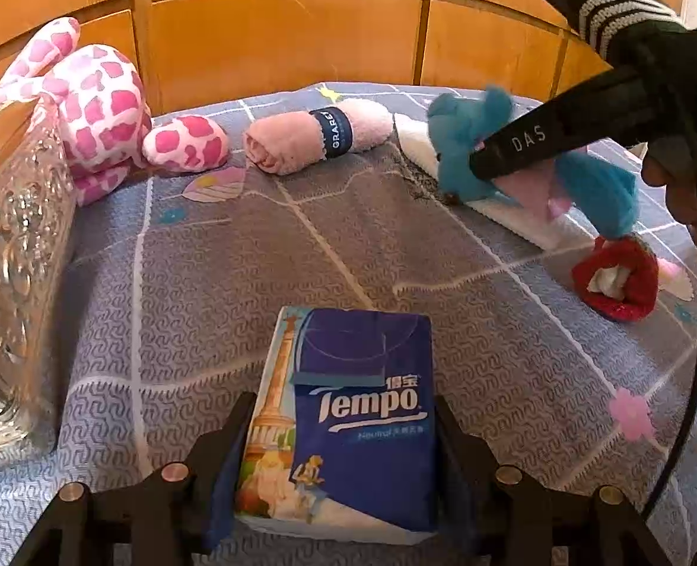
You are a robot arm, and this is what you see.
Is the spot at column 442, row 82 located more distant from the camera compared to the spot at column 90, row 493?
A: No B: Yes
B: Yes
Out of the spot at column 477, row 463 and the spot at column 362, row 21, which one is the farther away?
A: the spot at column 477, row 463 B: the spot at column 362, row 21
B: the spot at column 362, row 21
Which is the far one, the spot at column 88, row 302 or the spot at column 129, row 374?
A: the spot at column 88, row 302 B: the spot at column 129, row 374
A: the spot at column 88, row 302
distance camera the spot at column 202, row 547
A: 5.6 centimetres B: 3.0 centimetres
A: 5.6 centimetres
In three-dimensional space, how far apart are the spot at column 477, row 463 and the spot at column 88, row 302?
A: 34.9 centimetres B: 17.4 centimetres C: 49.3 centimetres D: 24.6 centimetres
B: 17.4 centimetres
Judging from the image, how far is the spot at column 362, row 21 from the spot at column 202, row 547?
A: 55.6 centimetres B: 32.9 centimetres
A: 55.6 centimetres
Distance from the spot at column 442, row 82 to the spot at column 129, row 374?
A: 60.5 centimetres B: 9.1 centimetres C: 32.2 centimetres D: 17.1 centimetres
A: 60.5 centimetres
